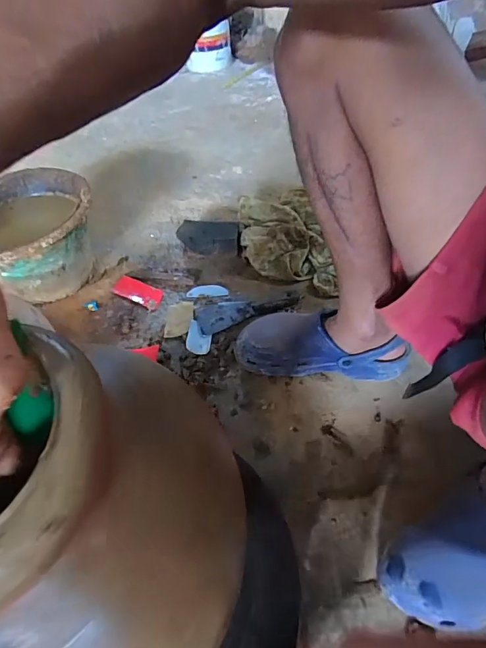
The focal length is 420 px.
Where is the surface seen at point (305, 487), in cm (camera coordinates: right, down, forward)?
(8.2, 21.5, 55.7)

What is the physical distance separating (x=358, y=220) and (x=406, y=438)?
31.5cm

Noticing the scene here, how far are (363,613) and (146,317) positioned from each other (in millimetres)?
550

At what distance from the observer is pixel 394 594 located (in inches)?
17.83

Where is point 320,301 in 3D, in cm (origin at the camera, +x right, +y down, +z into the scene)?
(14.1, -4.2, 77.5)

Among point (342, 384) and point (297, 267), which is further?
point (297, 267)

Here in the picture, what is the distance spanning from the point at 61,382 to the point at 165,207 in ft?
2.80

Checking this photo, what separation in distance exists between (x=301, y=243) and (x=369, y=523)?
1.601ft

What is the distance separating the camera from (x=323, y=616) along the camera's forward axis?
0.46 m

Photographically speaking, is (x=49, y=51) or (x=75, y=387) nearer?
(x=49, y=51)

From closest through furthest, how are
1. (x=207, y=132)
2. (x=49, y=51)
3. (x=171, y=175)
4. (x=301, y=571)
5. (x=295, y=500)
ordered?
(x=49, y=51)
(x=301, y=571)
(x=295, y=500)
(x=171, y=175)
(x=207, y=132)

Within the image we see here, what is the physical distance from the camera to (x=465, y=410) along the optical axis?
0.46m

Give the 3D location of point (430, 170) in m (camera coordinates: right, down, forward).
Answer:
(0.185, -0.151, 0.418)

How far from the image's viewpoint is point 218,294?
0.80 m

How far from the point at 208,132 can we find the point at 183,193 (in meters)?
0.27

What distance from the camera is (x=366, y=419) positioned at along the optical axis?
617 mm

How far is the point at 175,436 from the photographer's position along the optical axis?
0.943 feet

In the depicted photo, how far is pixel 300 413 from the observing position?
2.064 ft

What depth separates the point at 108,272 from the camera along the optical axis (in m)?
0.86

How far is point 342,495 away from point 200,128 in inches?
41.00

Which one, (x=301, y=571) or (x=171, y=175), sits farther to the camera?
(x=171, y=175)

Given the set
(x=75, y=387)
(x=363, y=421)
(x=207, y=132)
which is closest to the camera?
(x=75, y=387)

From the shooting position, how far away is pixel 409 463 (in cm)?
56.6
